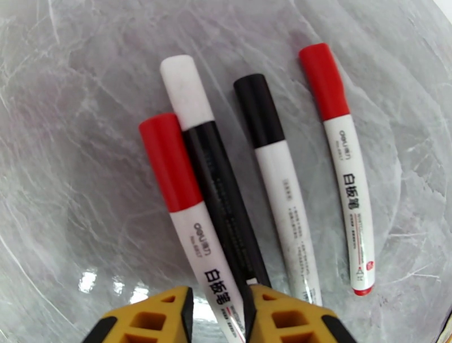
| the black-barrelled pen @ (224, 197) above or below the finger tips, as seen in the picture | above |
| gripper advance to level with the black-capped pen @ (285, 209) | 2 centimetres |
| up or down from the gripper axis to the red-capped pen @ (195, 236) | up |
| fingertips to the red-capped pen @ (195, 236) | 3 centimetres |
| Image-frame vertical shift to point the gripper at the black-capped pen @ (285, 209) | up |
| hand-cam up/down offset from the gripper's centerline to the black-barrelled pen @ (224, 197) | up 3 centimetres |
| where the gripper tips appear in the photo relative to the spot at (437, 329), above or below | above |
